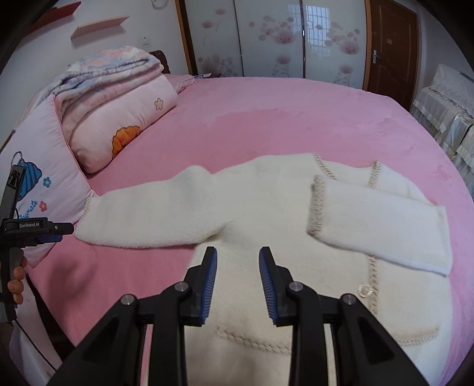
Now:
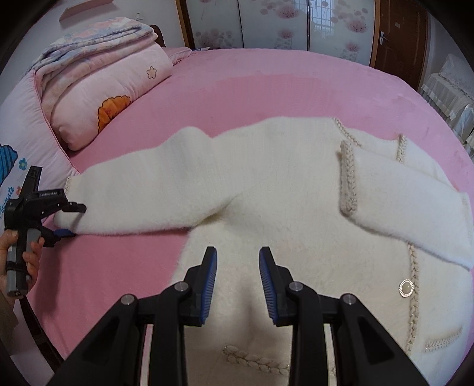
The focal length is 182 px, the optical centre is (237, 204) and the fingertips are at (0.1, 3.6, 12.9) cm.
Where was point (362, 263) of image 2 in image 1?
[323, 270]
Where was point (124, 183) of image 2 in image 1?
[141, 207]
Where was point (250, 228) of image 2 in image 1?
[239, 245]
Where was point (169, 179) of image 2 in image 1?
[179, 207]
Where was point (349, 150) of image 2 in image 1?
[320, 183]
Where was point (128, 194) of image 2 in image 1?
[145, 216]
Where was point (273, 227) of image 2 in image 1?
[256, 244]
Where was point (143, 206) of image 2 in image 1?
[159, 227]
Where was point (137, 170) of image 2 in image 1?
[150, 197]
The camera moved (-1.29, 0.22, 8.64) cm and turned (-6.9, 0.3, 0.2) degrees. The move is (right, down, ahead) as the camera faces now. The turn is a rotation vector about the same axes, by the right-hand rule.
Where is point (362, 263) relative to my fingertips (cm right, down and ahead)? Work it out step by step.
Same point in image 1: (323, 270)
Lens distortion: too large to triangulate
Depth by eye ~ 16.1 cm
Right of the camera ~ 14.0 cm
Down from the camera ~ 6.6 cm
From the fingertips = (right, down, depth) - fingertips = (14.0, 6.6, 16.1) - (0.1, 3.6, 12.9) = (13.9, 3.0, 3.2) cm
Is that point where the fingertips would close? no
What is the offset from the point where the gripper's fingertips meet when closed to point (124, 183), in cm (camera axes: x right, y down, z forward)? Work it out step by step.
Same point in image 1: (141, 207)
Lens distortion: too large to triangulate
Depth by eye ~ 26.5 cm
Right of the camera ~ -19.2 cm
Down from the camera ~ -3.6 cm
From the fingertips = (right, down, depth) - fingertips = (-19.2, -3.6, 26.5) - (0.1, 3.6, 12.9) = (-19.3, -7.2, 13.6) cm
Is that point where the fingertips would close? no
